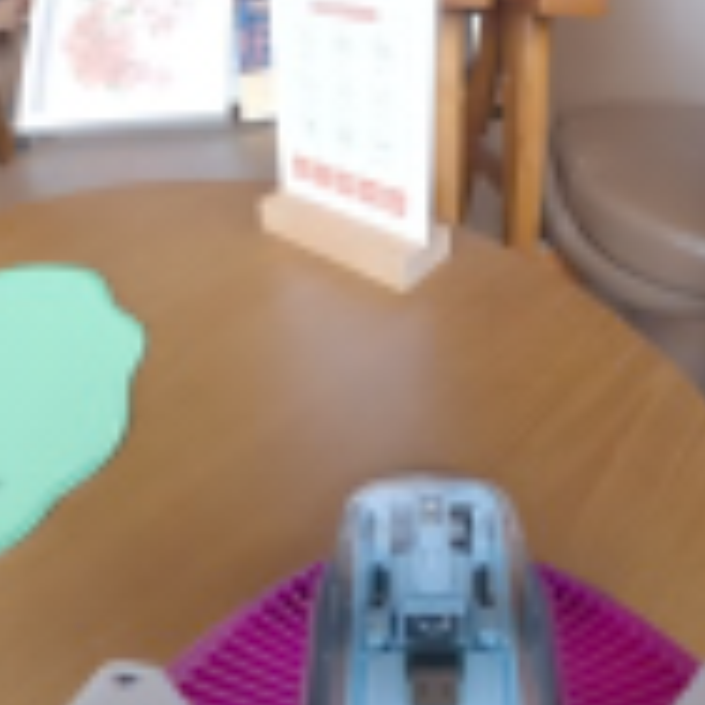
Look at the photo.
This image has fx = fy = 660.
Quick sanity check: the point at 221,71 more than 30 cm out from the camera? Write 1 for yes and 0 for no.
1
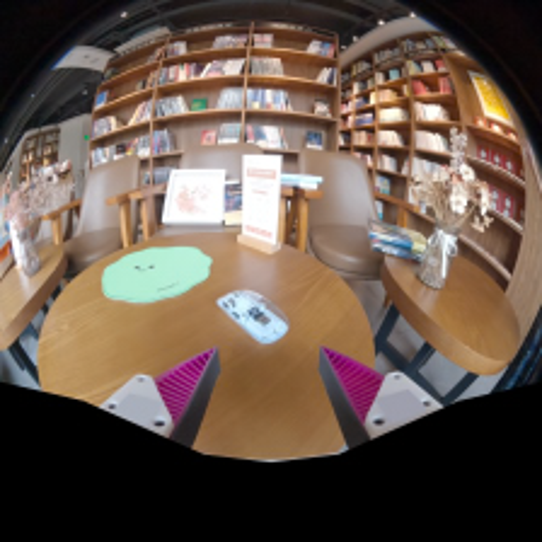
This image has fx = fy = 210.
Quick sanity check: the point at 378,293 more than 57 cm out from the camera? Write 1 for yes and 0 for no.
1
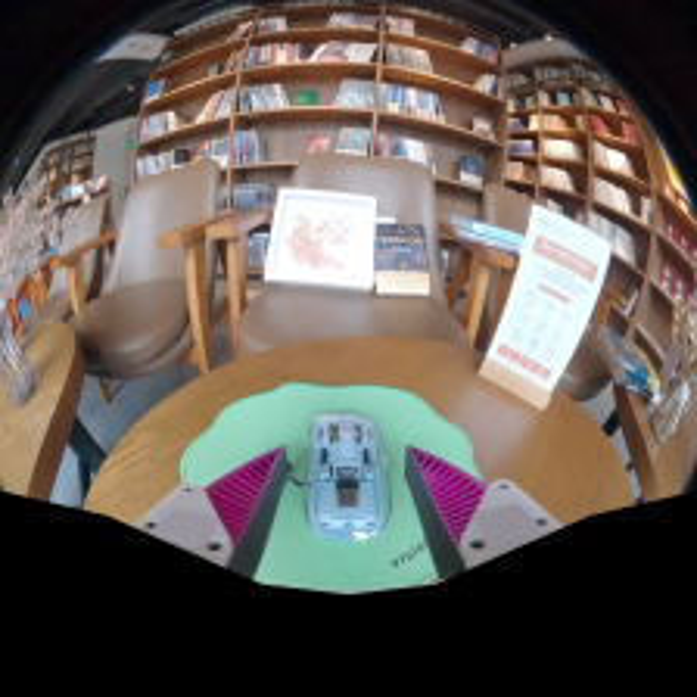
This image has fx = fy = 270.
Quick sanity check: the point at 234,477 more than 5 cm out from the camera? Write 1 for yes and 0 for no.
1
